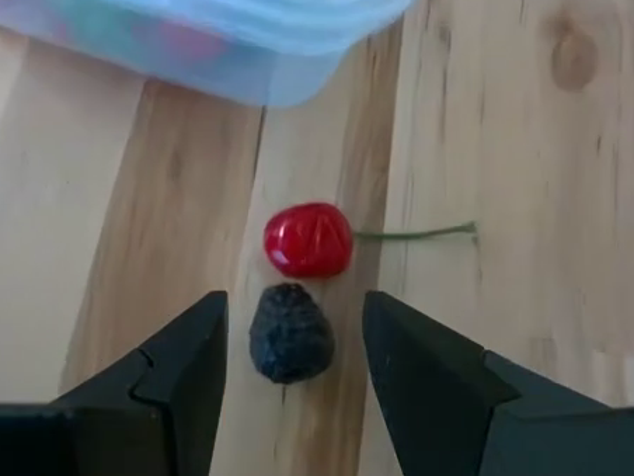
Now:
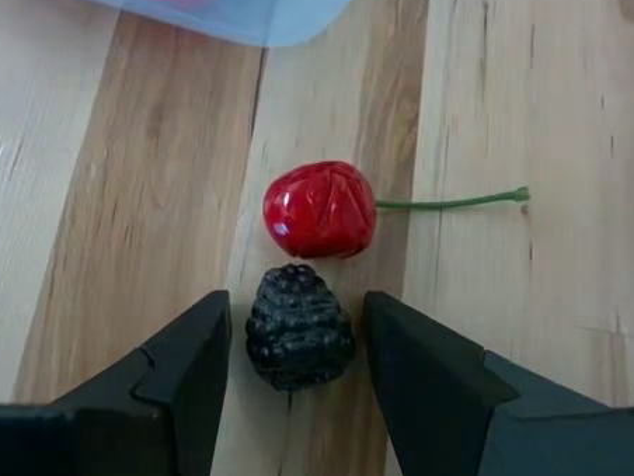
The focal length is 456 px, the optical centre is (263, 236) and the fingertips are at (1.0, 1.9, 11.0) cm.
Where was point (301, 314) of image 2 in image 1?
[292, 321]
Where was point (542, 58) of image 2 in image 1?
[490, 117]
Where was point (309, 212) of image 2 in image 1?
[299, 243]
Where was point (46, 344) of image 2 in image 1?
[86, 347]
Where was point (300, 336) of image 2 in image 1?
[291, 339]
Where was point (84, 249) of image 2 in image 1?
[117, 269]
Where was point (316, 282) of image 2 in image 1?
[304, 297]
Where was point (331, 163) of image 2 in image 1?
[317, 205]
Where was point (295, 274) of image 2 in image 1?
[288, 291]
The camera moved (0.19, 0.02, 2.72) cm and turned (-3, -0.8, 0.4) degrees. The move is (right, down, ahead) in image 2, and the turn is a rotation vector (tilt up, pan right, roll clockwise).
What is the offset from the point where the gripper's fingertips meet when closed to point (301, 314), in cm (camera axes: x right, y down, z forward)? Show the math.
In image 1: (292, 321)
Lens distortion: small
Corrected for the turn = (292, 321) rotated by (3, 0.8, -0.4) degrees = (299, 296)
Parallax in y = 296 - 314 = -18 px
Pixels from centre = 296 - 236 = 60 px
Depth = (focal length · move down - pixels from centre · move ahead) / parallax = (456 · 0.02 - 60 · 2.72) / (-18) = (9.12 - 163.2) / (-18) = -154.08 / (-18) = 8.6 cm
Right of the camera = (x - centre x) · depth / focal length = (301 - 263) · 8.6 / 456 = 0.7 cm
Down from the camera = (y - centre y) · depth / focal length = (314 - 236) · 8.6 / 456 = 1.5 cm
From the fingertips = (right, down, depth) - fingertips = (0.7, 1.5, 8.6) - (1.0, 1.9, 11.0) = (-0.3, -0.4, -2.4) cm
Is that point where the fingertips would close? maybe
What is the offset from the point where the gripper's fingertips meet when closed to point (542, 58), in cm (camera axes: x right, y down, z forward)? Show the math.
In image 1: (490, 117)
Lens distortion: small
Corrected for the turn = (490, 117) rotated by (3, 0.8, -0.4) degrees = (501, 89)
Parallax in x = 501 - 542 = -41 px
Pixels from centre = 501 - 263 = 238 px
Depth = (focal length · move right - pixels from centre · move ahead) / parallax = (456 · 0.19 - 238 · 2.72) / (-41) = (86.64 - 647.36) / (-41) = -560.72 / (-41) = 13.7 cm
Right of the camera = (x - centre x) · depth / focal length = (542 - 263) · 13.7 / 456 = 8.4 cm
Down from the camera = (y - centre y) · depth / focal length = (58 - 236) · 13.7 / 456 = -5.3 cm
From the fingertips = (right, down, depth) - fingertips = (8.4, -5.3, 13.7) - (1.0, 1.9, 11.0) = (7.4, -7.2, 2.7) cm
Is that point where the fingertips would close? no
